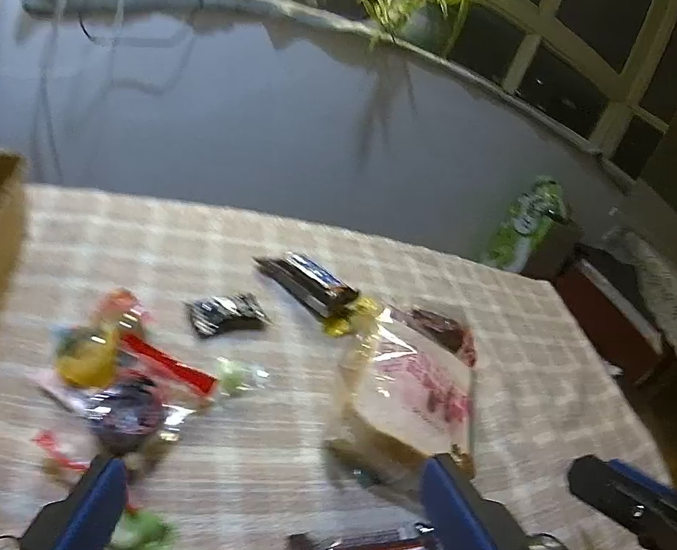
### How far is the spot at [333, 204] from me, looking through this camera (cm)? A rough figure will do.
87 centimetres

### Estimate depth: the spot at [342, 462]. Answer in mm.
216 millimetres

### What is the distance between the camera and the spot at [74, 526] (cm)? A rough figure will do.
6 centimetres

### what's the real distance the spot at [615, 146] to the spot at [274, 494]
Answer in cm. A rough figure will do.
247 centimetres

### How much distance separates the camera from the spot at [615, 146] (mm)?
1921 millimetres

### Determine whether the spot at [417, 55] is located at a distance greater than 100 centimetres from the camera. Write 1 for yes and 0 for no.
0

